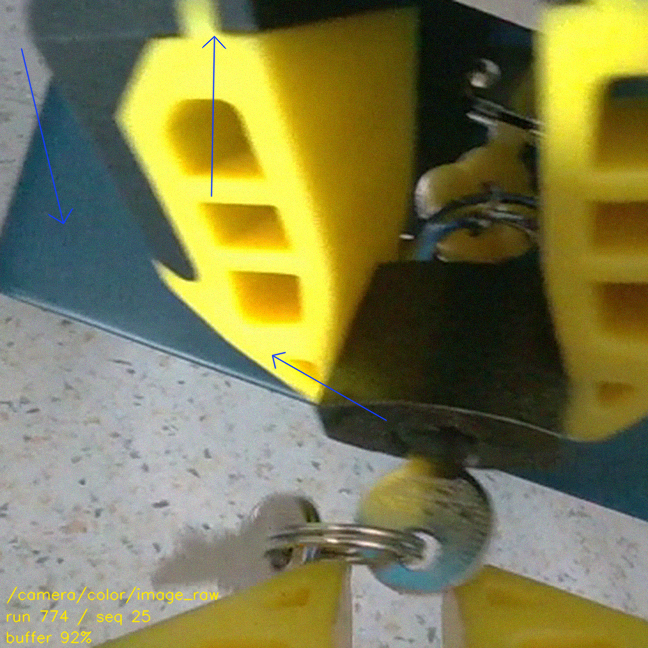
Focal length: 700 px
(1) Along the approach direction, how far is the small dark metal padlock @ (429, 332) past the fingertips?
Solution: Approximately 0.4 inches.
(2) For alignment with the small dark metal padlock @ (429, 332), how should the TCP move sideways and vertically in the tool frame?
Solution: 0.1 inches right and 1.4 inches up should do it.
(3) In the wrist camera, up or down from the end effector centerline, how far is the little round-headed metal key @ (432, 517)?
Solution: Just 0.7 inches up.
